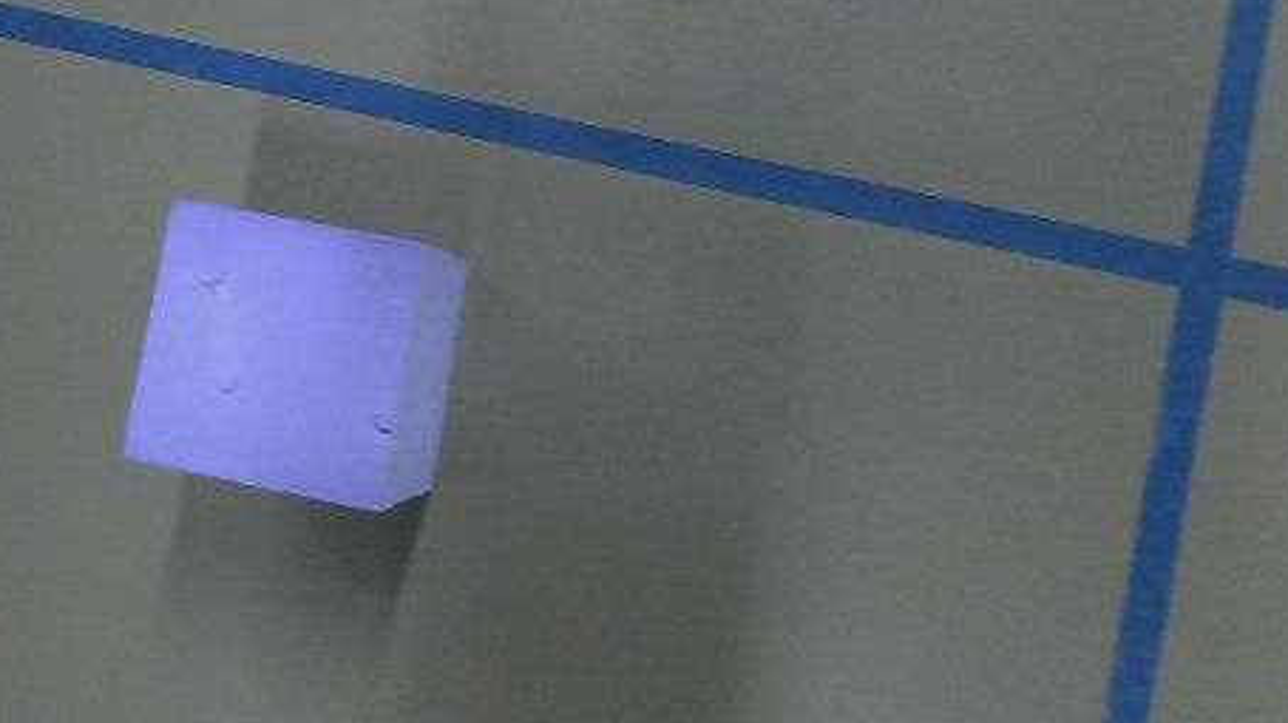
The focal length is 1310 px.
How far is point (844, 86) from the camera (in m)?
0.34
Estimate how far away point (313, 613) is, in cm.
35.0
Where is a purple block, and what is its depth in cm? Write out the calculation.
Location: (299, 344)
Edges: (273, 488), (325, 226)
Span in pixels = √((325 - 273)² + (488 - 226)²) = 267 px
Actual span ≈ 6.0 cm
Depth = focal length × actual span / span in pixels = 1310 × 6.0 / 267 = 29.4 cm
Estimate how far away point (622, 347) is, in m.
0.35
